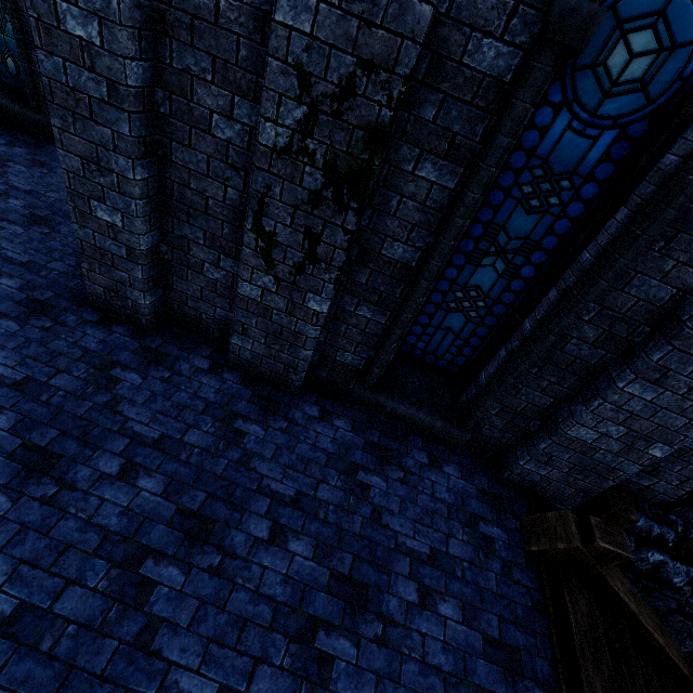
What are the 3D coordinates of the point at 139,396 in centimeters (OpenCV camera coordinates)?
(-226, 55, 377)

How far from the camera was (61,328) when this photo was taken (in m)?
4.07

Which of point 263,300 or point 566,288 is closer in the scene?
point 566,288

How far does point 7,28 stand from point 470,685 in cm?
1159

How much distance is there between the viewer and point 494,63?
2.36m

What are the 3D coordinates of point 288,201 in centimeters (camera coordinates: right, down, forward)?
(-50, -125, 299)

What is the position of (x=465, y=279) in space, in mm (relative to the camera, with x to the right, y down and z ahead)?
(1291, -725, 3773)

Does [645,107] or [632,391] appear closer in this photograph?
[645,107]

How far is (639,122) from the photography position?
2.69 meters

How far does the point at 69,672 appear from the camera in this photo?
7.38 feet

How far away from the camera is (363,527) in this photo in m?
3.51

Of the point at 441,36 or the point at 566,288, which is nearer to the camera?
the point at 441,36

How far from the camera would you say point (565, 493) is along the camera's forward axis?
14.1ft

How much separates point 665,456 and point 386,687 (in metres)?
3.83

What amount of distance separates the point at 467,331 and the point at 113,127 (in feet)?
13.2

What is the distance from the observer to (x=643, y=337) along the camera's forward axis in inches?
127

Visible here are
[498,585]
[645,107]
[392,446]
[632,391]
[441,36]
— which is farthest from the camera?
[392,446]

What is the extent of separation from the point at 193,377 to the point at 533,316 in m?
3.82

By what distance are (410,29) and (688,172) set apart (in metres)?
2.05

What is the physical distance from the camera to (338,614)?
115 inches

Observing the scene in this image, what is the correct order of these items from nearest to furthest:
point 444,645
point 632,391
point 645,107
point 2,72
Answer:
point 645,107, point 444,645, point 632,391, point 2,72

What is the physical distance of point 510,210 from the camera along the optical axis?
3268 millimetres

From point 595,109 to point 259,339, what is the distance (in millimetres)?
3699
